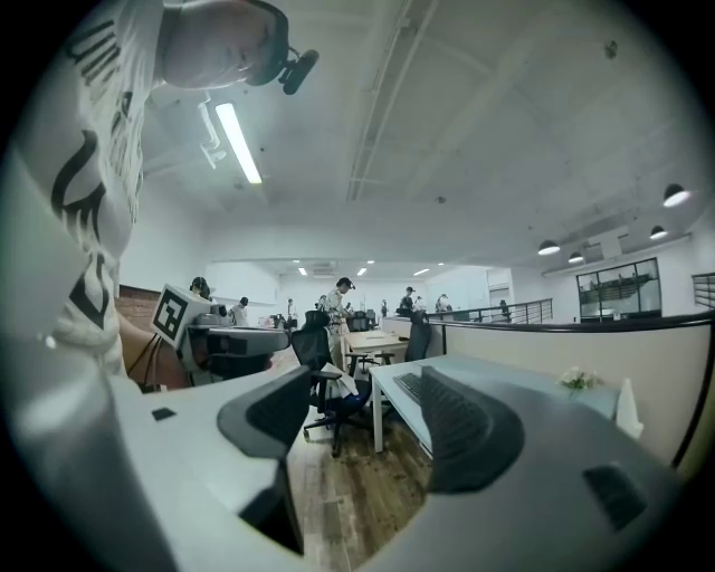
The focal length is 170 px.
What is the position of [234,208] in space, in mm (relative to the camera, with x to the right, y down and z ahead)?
(-2715, -1543, 2790)

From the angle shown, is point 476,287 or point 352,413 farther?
point 476,287

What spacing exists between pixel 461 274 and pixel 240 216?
685.3cm

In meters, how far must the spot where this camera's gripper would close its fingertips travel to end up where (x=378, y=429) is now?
1.44

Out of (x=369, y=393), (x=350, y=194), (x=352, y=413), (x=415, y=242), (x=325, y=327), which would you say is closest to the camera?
(x=352, y=413)

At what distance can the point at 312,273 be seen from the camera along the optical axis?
209.19 inches

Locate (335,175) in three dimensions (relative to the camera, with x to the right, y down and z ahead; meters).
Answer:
(-0.493, -1.816, 2.546)

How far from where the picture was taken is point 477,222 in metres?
3.71

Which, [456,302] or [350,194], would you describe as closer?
[350,194]

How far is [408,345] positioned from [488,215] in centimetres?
383.0

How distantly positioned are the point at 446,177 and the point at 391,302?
4171 millimetres

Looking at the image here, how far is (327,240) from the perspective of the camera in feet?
10.08

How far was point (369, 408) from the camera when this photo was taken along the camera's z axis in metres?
1.67

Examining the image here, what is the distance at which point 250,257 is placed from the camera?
9.083 feet

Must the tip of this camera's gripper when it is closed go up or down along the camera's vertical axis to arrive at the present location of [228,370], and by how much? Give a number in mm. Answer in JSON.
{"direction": "down", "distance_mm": 73}

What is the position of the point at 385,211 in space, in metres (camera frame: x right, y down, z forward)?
(0.446, -1.487, 3.336)

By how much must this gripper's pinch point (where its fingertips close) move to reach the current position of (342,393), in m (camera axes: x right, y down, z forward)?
(-0.173, 0.846, 1.092)

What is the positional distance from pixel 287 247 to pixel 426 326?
267.8cm

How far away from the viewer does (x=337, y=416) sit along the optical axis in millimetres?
1250

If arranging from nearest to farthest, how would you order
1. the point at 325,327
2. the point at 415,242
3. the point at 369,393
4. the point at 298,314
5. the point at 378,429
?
the point at 378,429 < the point at 369,393 < the point at 325,327 < the point at 415,242 < the point at 298,314

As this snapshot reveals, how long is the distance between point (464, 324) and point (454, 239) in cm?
292.1

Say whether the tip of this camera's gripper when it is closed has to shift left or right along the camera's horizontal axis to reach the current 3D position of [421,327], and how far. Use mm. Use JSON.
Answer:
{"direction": "right", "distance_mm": 598}

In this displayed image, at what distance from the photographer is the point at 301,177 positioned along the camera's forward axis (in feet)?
8.15

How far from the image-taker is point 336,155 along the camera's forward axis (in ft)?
7.01

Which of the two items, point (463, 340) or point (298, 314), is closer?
point (463, 340)

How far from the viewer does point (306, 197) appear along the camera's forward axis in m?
3.01

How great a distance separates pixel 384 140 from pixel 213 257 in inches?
145.02
